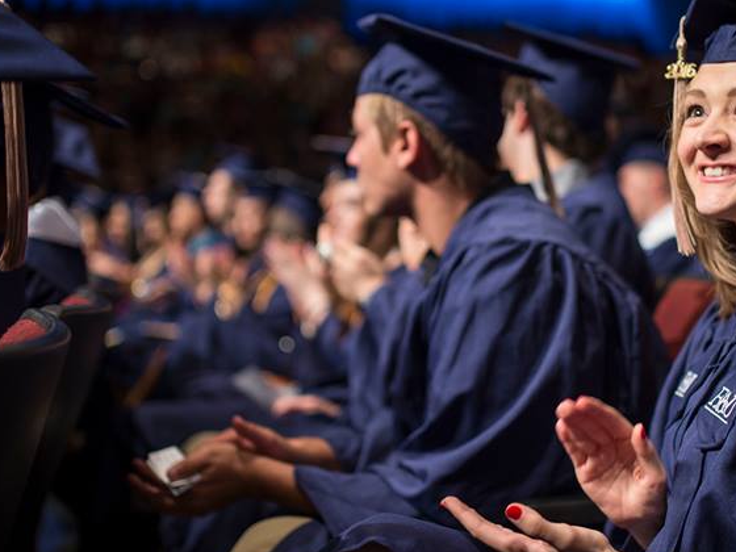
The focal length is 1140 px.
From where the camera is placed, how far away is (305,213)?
692 cm

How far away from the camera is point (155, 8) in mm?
10627

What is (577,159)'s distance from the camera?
4.14 metres

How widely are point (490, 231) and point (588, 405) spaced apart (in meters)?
0.91

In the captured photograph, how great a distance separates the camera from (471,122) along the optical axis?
2.83 m

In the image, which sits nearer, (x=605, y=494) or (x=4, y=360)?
(x=4, y=360)

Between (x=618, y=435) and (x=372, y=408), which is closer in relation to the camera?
(x=618, y=435)

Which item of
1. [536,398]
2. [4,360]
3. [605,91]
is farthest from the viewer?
[605,91]

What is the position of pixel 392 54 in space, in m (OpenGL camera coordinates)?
(0.06, 0.56, -2.91)

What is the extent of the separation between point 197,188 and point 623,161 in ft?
14.2

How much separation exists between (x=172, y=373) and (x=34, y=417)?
4.27m

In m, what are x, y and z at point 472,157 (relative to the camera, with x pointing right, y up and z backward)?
(0.26, 0.30, -2.84)

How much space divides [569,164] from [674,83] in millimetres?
2160

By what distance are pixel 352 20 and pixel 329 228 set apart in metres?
6.06

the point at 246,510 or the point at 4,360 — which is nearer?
the point at 4,360

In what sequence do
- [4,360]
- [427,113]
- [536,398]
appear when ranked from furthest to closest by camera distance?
[427,113]
[536,398]
[4,360]

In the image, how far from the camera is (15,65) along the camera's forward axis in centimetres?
145

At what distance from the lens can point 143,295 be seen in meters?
7.66

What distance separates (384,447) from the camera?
9.29 feet

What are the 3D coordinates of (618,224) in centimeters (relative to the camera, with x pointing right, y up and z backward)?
(82, 17, -369)

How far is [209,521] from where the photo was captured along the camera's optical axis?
3189mm

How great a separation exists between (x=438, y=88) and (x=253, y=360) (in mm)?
3188

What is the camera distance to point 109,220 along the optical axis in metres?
10.1
